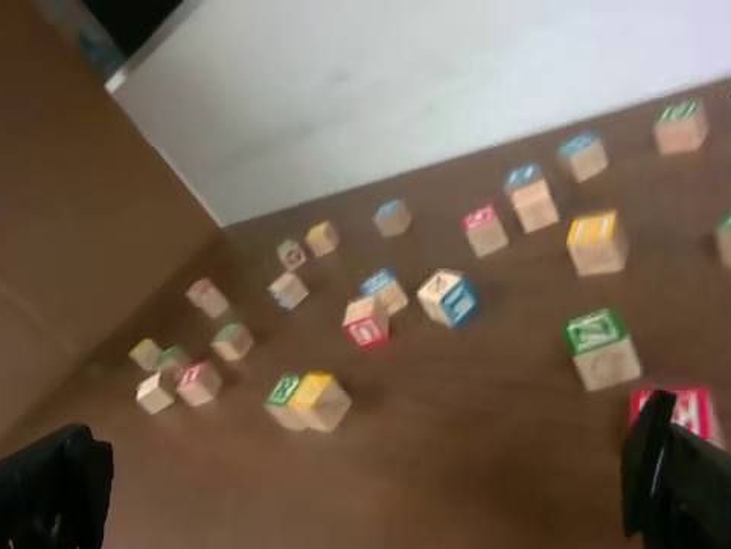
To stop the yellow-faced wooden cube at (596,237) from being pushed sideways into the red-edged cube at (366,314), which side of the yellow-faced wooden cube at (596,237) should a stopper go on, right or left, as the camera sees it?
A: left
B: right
A
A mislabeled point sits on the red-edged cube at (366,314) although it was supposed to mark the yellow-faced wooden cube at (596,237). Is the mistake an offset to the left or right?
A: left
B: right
A
